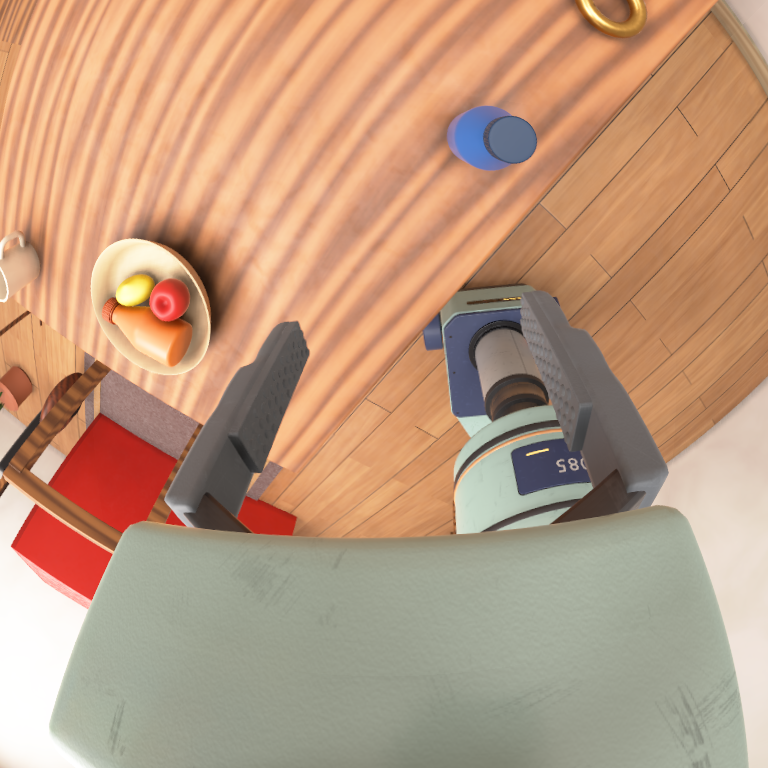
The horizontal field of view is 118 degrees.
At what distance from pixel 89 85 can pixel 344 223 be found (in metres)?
0.421

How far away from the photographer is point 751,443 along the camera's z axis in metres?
1.216

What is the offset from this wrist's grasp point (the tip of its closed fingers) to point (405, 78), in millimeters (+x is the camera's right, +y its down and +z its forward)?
(12, -284, 152)

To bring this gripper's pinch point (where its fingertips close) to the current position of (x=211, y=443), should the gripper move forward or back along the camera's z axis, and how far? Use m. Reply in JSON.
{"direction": "back", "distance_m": 0.047}

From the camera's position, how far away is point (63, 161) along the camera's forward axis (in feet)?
1.062

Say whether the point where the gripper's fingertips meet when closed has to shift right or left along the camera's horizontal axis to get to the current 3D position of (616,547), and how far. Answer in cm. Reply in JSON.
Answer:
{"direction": "right", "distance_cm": 1.7}

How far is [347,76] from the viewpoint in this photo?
0.939 feet

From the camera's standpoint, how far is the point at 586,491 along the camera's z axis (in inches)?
18.12

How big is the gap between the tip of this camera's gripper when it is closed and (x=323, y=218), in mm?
313

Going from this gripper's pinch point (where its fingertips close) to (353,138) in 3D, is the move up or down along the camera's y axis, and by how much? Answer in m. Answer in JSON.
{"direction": "up", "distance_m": 0.234}

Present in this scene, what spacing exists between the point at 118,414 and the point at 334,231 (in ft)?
6.668

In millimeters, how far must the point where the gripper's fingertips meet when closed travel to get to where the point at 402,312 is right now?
330

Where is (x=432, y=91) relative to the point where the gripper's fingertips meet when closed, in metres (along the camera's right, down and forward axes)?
(0.039, -0.272, 0.159)

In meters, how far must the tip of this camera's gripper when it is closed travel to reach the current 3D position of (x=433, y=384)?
1.346

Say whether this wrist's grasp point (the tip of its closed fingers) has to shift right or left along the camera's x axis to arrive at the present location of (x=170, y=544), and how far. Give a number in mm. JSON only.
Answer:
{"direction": "left", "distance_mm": 41}

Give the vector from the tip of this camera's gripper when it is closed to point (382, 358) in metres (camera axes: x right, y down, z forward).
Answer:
(-0.011, -0.012, 0.368)

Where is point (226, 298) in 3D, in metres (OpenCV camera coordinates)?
(-0.211, -0.115, 0.459)

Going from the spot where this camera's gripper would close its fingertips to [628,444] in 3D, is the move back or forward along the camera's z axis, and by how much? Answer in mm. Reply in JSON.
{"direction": "back", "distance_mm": 72}

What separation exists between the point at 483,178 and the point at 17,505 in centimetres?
334.2

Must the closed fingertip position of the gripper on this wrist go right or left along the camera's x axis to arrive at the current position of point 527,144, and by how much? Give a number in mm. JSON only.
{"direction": "right", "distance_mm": 79}
